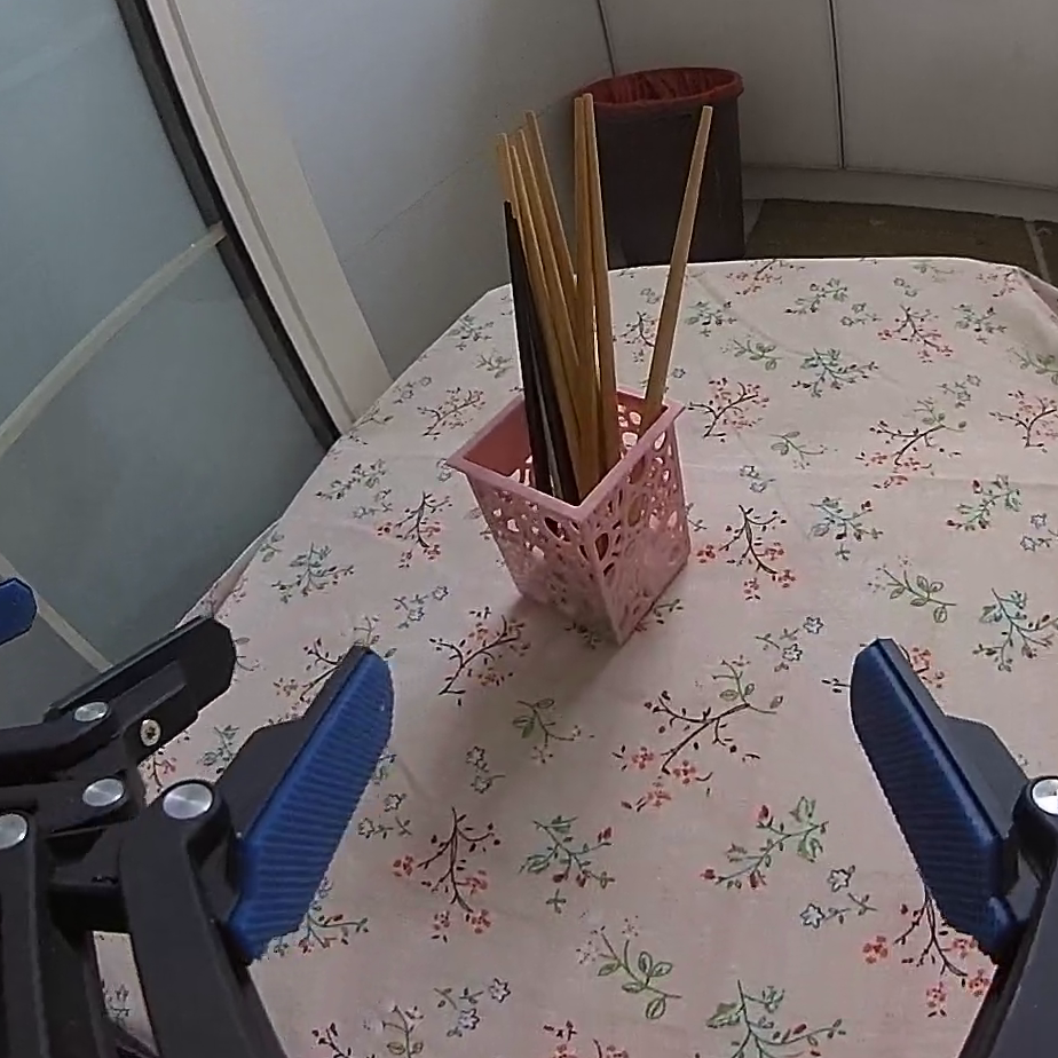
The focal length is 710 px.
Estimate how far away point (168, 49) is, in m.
0.31
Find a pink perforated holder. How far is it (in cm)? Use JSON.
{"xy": [600, 557], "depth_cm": 29.6}
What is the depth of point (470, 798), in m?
0.29
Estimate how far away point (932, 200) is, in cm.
110.3
